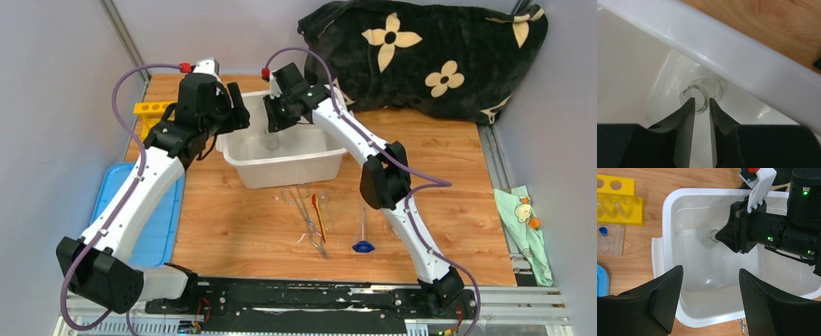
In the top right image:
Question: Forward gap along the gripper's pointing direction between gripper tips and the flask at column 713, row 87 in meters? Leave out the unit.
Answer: 0.046

